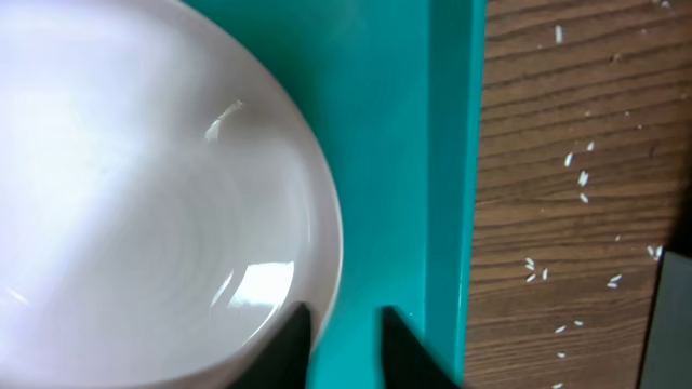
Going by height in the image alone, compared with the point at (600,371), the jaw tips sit higher.
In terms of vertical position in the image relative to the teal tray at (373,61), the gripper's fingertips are further down.
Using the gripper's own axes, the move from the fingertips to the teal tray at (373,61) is 0.011 meters to the right, 0.059 meters up and 0.077 meters forward.
